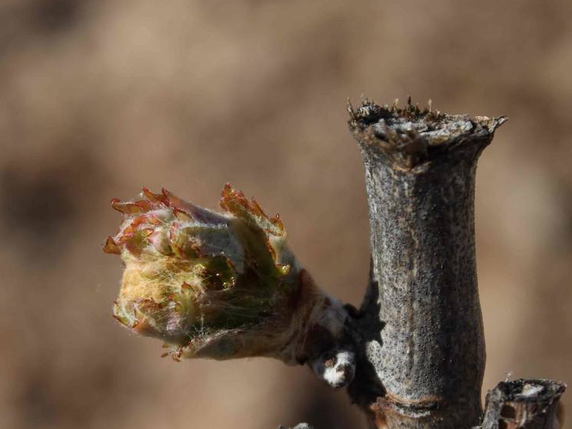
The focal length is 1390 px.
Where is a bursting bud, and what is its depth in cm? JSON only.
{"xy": [214, 280], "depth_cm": 11.0}
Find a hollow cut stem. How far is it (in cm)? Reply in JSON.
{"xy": [422, 291], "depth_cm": 11.2}
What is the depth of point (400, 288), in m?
0.113
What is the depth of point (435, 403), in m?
0.118
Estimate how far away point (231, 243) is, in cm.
11.1
